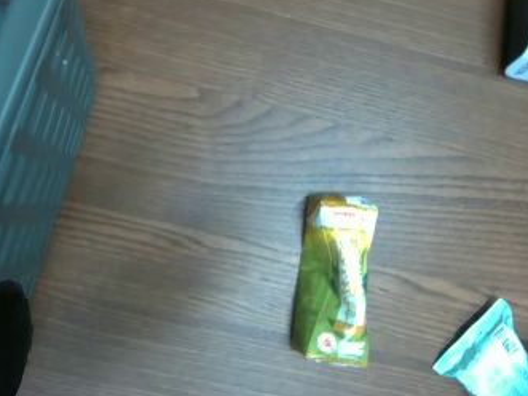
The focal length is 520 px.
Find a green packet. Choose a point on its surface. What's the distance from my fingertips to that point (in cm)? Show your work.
Where the fingertips would meet: at (288, 311), depth ≈ 9.5 cm
Green packet: at (330, 304), depth ≈ 42.0 cm
Ahead = object depth - fingertip depth = 42.0 - 9.5 = 32.5 cm
Right of the fingertips ≈ 3.1 cm
Down from the fingertips ≈ 10.9 cm
Straight-line distance = sqrt(ahead^2 + right^2 + down^2) = sqrt(32.5^2 + 3.1^2 + 10.9^2) = 34.4 cm
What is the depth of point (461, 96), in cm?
51.1
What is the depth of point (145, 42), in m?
0.470
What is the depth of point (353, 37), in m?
0.503
